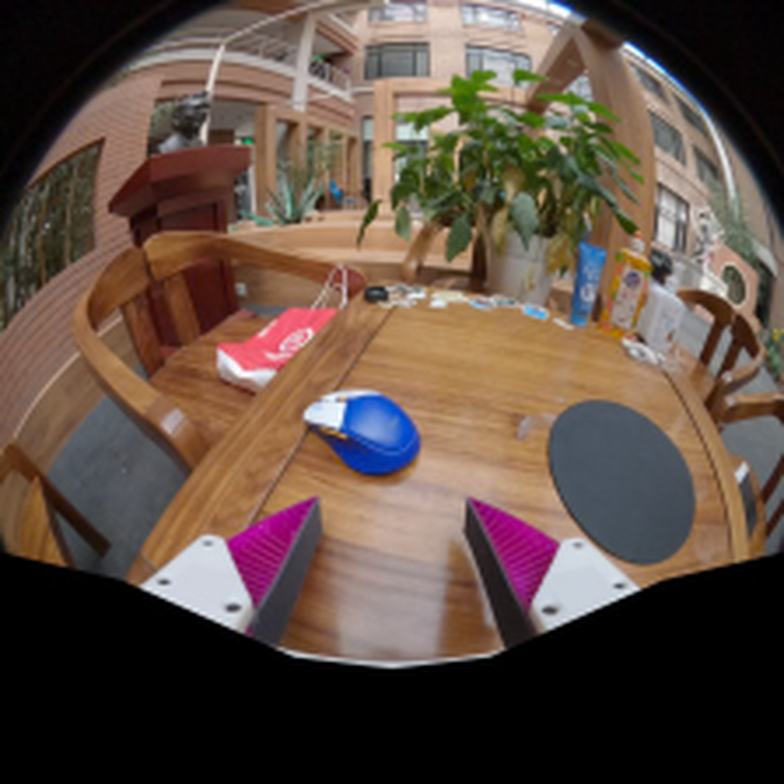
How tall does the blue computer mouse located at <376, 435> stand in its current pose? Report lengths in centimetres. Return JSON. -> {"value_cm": 3.7}
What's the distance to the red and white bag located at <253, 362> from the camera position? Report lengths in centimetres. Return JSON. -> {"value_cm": 57.2}
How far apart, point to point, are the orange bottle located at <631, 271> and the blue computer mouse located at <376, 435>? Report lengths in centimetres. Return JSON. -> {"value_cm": 53.8}
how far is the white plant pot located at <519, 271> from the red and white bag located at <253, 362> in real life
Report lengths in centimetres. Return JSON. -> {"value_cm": 80.5}
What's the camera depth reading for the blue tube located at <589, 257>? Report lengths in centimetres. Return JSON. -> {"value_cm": 42.2}
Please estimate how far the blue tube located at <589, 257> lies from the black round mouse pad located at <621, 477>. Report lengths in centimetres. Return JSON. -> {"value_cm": 39.9}
